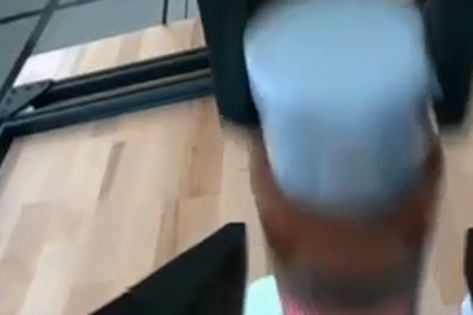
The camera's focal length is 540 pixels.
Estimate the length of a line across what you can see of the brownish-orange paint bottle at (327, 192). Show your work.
Real size ~ 2.8 cm
Endpoints: (256, 196), (439, 186)
Size in the image = sqrt((439 - 256)**2 + (196 - 186)**2) = 183 px
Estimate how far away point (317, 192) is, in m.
0.08
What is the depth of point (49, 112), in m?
0.64
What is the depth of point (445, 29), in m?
0.07
